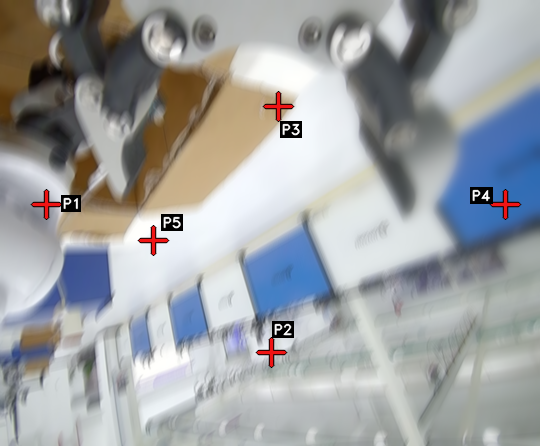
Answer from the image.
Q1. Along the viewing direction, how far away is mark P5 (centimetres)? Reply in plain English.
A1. The camera is separated from mark P5 by 262 cm.

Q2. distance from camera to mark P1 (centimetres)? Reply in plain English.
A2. The estimated depth of mark P1 from the camera is 20 cm.

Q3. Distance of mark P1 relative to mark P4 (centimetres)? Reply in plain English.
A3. The real-world distance between mark P4 and mark P1 is approximately 297 cm.

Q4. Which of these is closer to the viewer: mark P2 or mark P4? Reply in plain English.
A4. Of mark P2 and mark P4, the shallower in depth is mark P4.

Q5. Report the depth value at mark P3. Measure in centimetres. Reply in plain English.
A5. The distance between the camera and mark P3 comes out to 31 cm.

